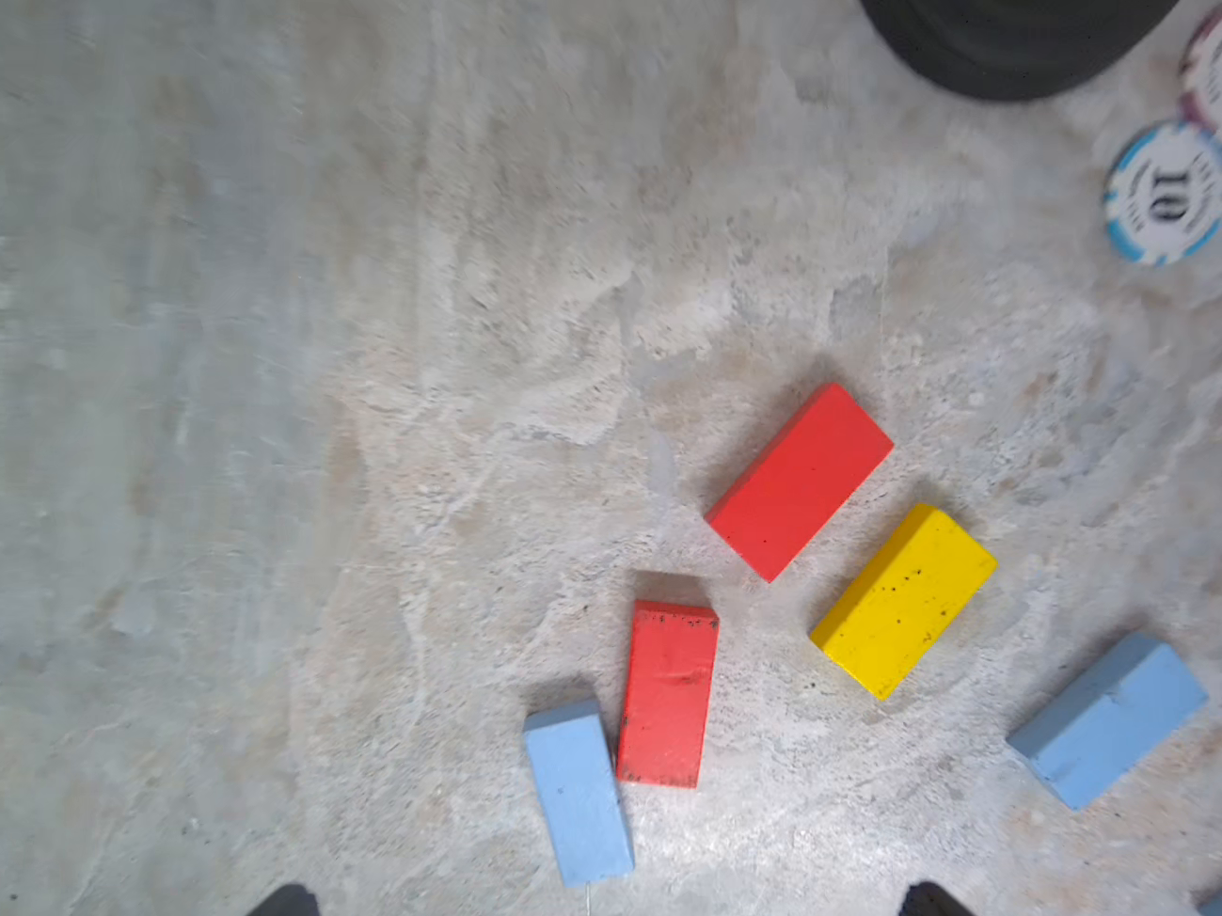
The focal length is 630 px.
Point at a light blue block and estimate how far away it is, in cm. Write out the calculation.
Location: (581, 795)
Opposite edges: (557, 708), (598, 881)
Span in the image = sqrt((598 - 557)**2 + (881 - 708)**2) = 178 px
True span ~ 6.2 cm
Depth = focal length * true span / span in the image = 630 * 6.2 / 178 = 21.9 cm
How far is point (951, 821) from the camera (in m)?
0.240
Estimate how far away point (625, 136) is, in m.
0.196
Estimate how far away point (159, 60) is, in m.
0.194
